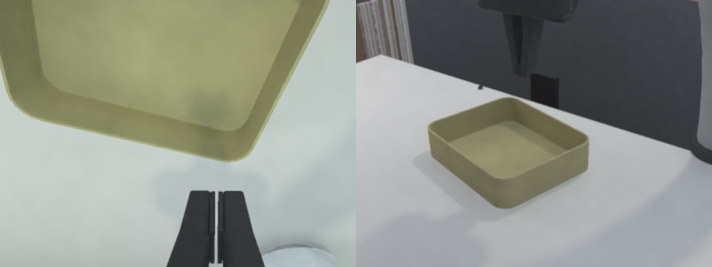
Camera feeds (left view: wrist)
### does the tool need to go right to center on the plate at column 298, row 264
yes

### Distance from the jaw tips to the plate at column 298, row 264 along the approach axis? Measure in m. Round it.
0.16 metres

